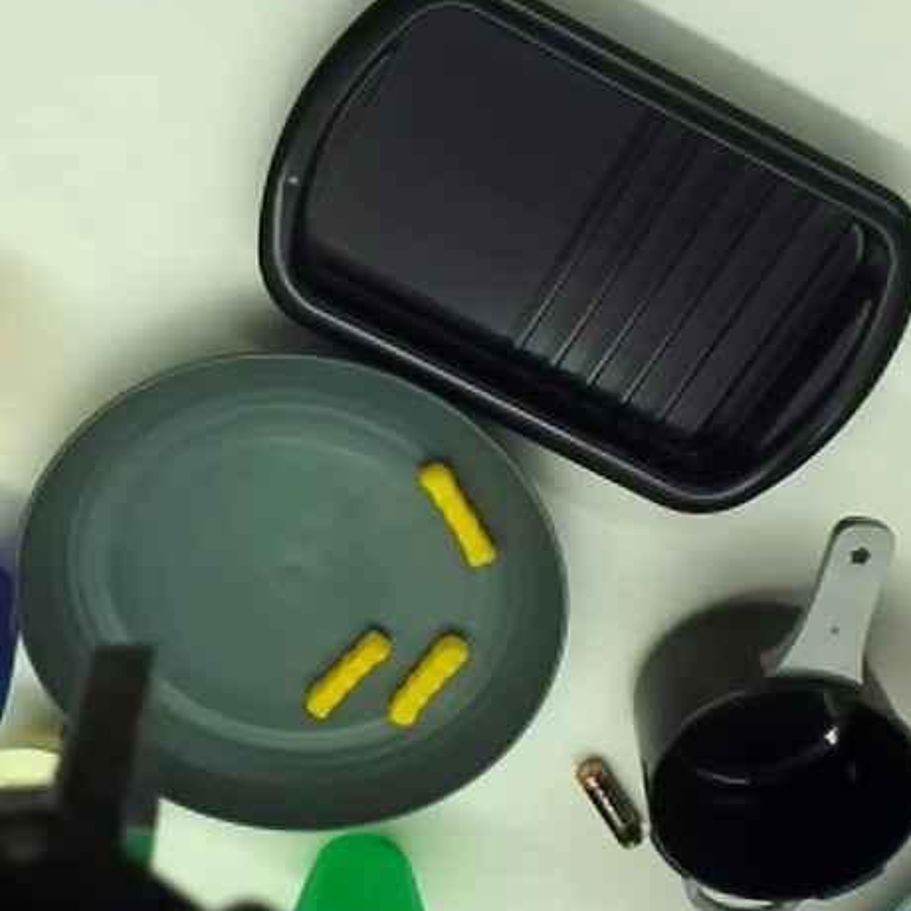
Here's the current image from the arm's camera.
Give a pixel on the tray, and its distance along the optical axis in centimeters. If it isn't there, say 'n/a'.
<492, 165>, 57.9 cm
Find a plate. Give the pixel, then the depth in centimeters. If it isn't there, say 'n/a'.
<214, 543>, 67.9 cm
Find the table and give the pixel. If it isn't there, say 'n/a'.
<14, 149>
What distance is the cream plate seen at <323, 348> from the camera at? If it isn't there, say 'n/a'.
n/a
